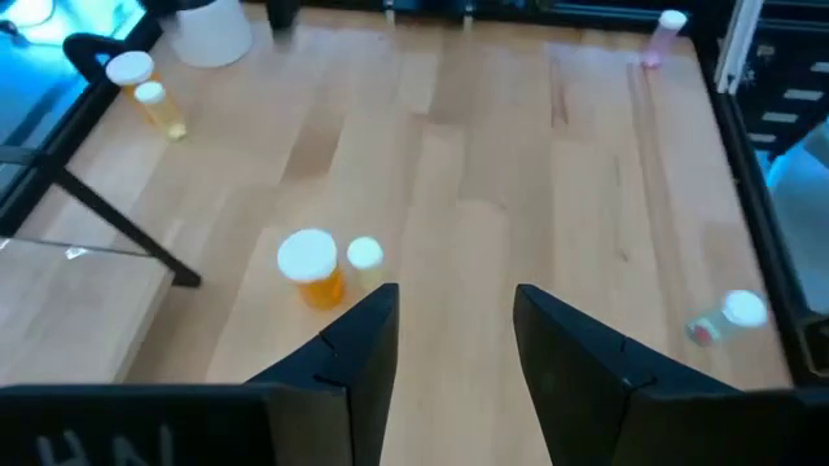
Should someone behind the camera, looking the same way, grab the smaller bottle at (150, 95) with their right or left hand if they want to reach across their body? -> right
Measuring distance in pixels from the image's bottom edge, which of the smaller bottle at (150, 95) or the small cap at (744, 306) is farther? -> the smaller bottle
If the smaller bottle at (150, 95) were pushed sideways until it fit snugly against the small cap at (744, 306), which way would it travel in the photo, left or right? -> right
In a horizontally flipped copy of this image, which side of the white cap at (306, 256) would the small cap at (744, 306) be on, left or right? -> left
